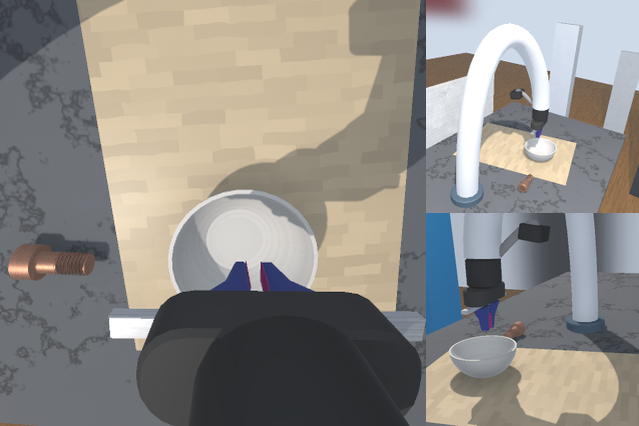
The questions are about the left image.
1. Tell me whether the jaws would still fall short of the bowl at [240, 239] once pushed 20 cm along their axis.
No
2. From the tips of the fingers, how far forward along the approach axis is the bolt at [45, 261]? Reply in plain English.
Approximately 5.5 cm.
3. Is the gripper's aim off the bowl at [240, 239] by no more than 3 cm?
Yes
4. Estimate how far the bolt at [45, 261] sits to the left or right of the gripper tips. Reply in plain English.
Best guess: 17.2 cm to the left.
